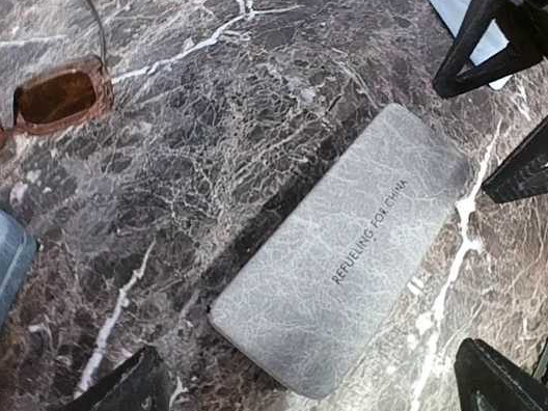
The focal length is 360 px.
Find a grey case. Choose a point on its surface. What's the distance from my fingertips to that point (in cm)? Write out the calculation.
Where the fingertips would meet: at (314, 367), depth ~ 9.2 cm
Grey case: at (304, 309), depth ~ 14.7 cm
Forward = object depth - fingertip depth = 14.7 - 9.2 = 5.5 cm
Right of the fingertips ~ -0.3 cm
Down from the fingertips ~ 0.2 cm
Distance = sqrt(forward**2 + right**2 + down**2) = sqrt(5.5**2 + (-0.3)**2 + 0.2**2) = 5.5 cm
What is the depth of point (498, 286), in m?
0.21
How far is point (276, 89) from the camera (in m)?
0.23
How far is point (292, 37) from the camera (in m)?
0.26
